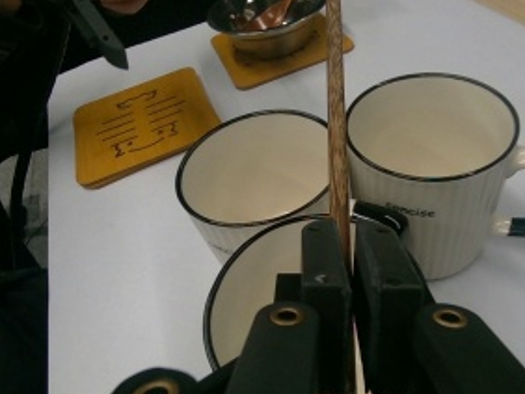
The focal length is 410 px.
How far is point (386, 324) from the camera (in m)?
0.07
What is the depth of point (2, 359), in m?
0.33
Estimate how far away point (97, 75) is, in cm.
50.4
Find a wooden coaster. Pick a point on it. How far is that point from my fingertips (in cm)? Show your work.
Where the fingertips would meet: at (337, 244), depth ≈ 11.2 cm
Wooden coaster: at (142, 125), depth ≈ 40.6 cm
Ahead = object depth − fingertip depth = 40.6 − 11.2 = 29.4 cm
Right of the fingertips ≈ -17.3 cm
Down from the fingertips ≈ -10.3 cm
Distance = √(ahead² + right² + down²) = √(29.4² + (-17.3)² + (-10.3)²) = 35.6 cm
